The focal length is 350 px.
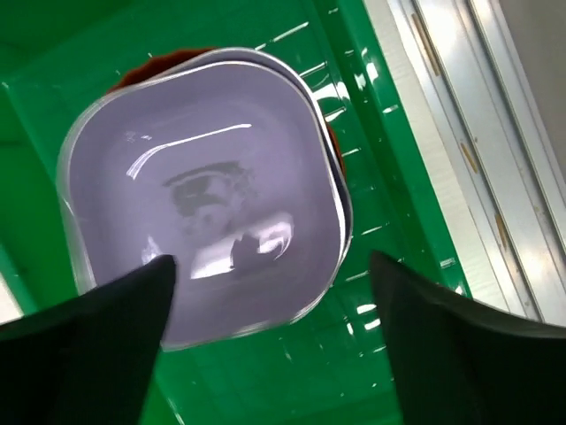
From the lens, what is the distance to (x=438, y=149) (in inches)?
9.07

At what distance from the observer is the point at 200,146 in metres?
0.210

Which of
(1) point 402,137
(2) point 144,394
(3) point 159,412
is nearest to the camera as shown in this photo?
(2) point 144,394

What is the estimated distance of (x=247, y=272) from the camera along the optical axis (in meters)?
0.213

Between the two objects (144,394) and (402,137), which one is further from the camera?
(402,137)

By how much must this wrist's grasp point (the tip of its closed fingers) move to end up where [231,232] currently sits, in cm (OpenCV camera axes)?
(-2.8, -0.8, 7.0)

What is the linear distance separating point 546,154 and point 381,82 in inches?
5.95

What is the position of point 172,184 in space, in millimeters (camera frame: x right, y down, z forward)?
(-69, -19, 215)

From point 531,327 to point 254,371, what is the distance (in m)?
0.231

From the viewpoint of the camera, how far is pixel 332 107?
225 mm

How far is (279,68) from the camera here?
175mm

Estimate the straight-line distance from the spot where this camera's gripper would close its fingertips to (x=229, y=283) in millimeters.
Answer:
73

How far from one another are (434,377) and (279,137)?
5.82 inches

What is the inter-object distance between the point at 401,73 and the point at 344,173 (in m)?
0.073

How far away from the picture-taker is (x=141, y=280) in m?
0.113

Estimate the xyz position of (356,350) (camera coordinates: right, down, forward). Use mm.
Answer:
(53, 98, 254)

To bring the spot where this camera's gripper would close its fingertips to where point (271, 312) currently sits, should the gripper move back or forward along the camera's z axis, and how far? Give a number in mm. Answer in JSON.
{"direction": "forward", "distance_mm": 44}

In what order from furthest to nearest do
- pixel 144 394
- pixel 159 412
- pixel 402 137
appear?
pixel 159 412
pixel 402 137
pixel 144 394

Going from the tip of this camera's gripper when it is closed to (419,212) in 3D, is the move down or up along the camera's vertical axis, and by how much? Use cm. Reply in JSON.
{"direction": "up", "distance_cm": 2.0}

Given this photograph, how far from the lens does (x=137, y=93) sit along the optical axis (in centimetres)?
18.5

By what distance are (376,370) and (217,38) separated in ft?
0.836

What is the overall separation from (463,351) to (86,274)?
18.5 centimetres

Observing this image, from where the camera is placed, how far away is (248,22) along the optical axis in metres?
0.219

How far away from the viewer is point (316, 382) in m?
0.262

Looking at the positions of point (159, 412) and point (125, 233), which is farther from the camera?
point (159, 412)

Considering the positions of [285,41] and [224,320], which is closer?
[224,320]

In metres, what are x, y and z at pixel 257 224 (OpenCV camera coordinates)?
(-0.017, 0.006, 0.216)
